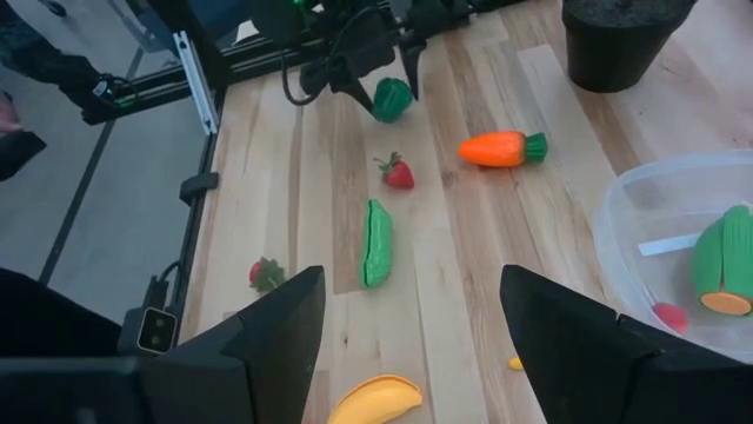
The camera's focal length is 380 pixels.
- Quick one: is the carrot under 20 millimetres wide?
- no
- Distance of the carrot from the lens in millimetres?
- roughly 408 millimetres
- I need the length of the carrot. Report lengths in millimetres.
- roughly 90 millimetres
